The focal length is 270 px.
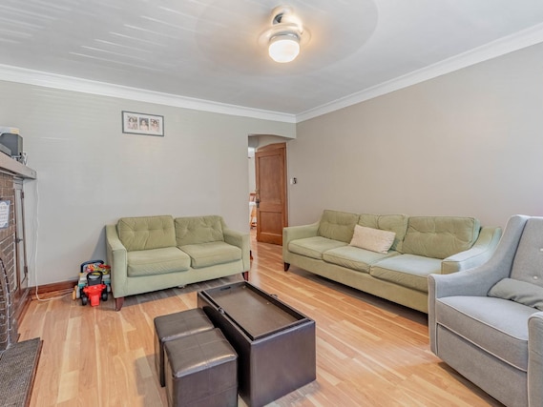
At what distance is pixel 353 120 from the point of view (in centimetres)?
412

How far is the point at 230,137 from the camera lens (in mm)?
4400

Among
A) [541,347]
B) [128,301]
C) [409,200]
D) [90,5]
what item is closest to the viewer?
[541,347]

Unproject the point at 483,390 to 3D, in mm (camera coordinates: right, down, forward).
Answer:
(1176, 1042, 1577)

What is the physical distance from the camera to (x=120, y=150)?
3.47 metres

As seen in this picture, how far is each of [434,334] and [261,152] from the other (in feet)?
15.8

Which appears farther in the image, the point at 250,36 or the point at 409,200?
the point at 409,200

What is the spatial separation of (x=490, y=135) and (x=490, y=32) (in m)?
0.94

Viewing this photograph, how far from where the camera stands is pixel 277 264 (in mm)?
4332

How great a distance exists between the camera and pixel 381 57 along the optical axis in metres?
2.88

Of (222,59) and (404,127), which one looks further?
(404,127)

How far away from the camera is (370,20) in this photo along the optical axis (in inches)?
87.3

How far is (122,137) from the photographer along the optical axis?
3.48 m

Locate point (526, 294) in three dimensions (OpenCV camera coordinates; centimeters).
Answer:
(153, 55, 172)

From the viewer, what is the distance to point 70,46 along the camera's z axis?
7.91 ft

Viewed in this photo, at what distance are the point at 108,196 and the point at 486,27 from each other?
429 centimetres

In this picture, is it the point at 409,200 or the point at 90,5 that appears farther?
the point at 409,200

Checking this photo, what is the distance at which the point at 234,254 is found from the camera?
11.1 ft

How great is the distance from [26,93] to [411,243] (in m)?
4.57

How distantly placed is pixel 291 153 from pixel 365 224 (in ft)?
7.39

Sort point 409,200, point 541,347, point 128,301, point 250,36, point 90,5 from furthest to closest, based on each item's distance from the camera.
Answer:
point 409,200
point 128,301
point 250,36
point 90,5
point 541,347

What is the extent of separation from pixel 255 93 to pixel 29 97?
265 centimetres

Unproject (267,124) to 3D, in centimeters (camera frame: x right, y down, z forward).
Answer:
(-8, -140, 483)
